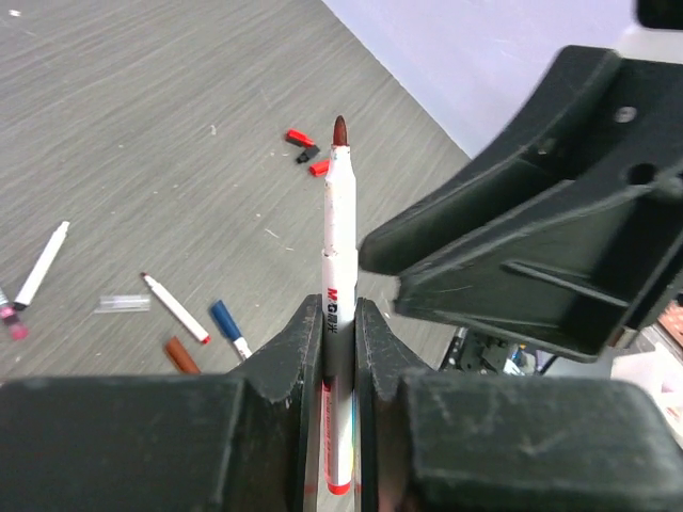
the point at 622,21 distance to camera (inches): 21
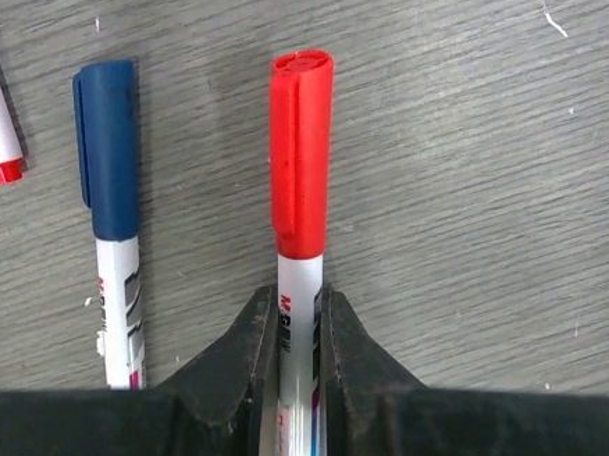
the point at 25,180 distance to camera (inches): 5
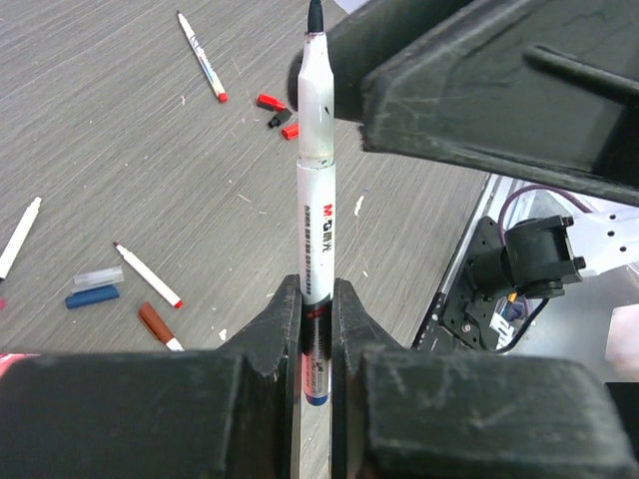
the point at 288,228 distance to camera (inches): 18
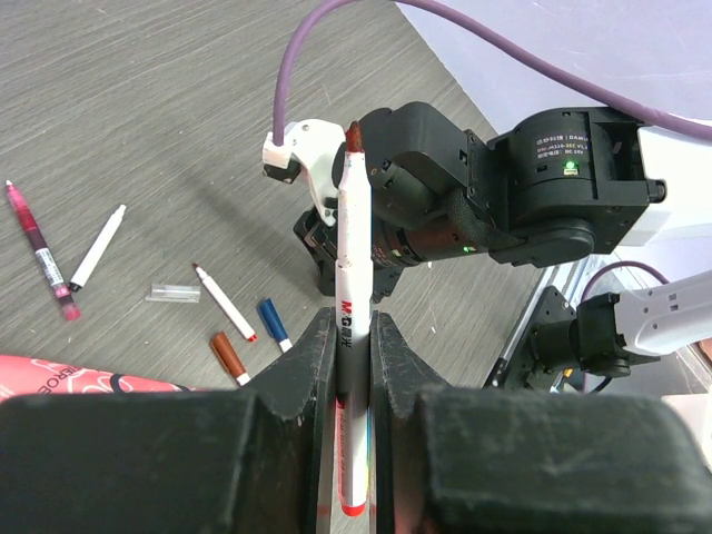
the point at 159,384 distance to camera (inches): 14
